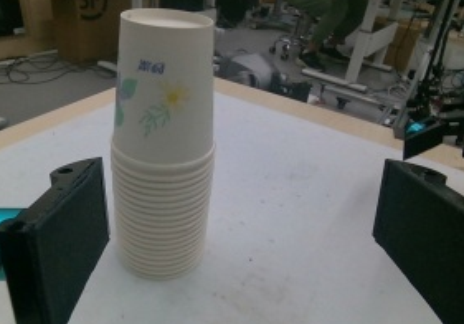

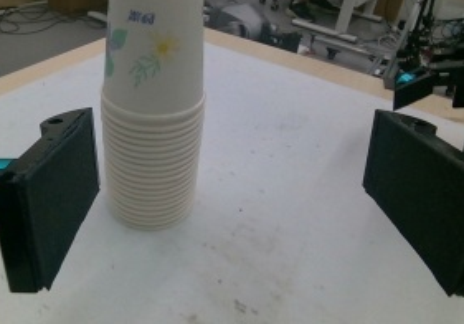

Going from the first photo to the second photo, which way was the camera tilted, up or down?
down
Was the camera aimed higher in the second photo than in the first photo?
no
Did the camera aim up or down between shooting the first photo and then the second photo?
down
